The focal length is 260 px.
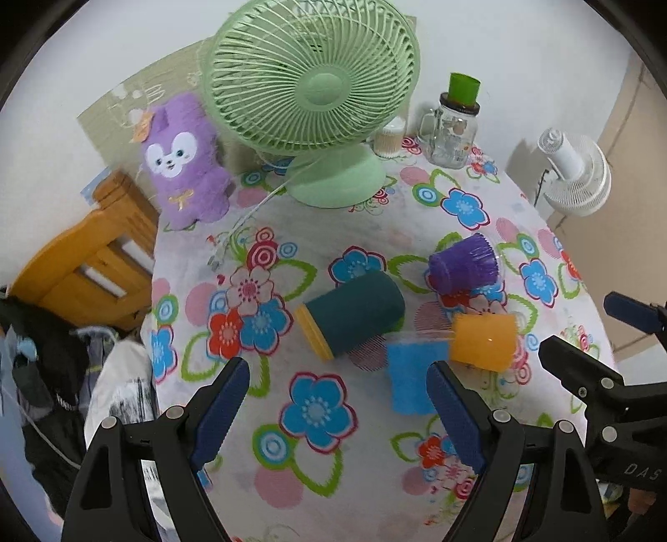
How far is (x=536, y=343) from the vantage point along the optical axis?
0.899 feet

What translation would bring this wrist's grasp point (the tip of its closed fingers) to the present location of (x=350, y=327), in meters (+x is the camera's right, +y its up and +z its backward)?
(0.015, -0.003, -0.126)

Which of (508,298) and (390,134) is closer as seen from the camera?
(508,298)

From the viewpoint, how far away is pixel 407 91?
0.219 metres

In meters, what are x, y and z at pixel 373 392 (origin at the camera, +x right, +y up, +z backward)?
(0.043, -0.116, -0.273)

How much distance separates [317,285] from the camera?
33.5 cm

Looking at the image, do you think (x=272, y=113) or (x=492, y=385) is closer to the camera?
(x=272, y=113)

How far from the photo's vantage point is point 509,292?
310 millimetres

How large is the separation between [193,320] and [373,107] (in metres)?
0.353

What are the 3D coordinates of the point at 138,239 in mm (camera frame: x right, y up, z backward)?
(-418, 108, -415)

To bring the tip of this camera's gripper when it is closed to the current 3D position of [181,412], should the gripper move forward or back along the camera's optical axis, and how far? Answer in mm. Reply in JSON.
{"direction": "back", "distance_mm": 61}

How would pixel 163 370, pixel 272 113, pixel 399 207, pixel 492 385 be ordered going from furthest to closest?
pixel 399 207 → pixel 163 370 → pixel 492 385 → pixel 272 113

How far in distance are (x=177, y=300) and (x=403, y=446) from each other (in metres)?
0.369

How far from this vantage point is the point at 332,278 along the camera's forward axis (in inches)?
13.31

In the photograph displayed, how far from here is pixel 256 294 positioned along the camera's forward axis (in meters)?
0.335

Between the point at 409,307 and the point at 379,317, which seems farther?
the point at 409,307

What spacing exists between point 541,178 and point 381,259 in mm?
649

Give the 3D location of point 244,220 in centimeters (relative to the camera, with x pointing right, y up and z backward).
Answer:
(-15.1, 11.5, -39.2)

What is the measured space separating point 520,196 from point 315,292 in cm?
44.6

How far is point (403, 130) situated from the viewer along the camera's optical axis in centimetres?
38.9

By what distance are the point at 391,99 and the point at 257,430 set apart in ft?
1.304

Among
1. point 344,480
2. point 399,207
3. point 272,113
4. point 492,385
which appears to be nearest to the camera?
point 272,113

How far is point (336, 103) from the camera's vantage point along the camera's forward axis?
197 mm

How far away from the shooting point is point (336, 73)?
165mm

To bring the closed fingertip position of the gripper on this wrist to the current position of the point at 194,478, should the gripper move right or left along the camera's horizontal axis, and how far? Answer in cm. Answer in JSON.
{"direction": "left", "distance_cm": 3.7}

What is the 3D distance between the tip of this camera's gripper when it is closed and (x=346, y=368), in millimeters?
166

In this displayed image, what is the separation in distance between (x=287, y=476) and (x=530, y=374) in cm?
33.5
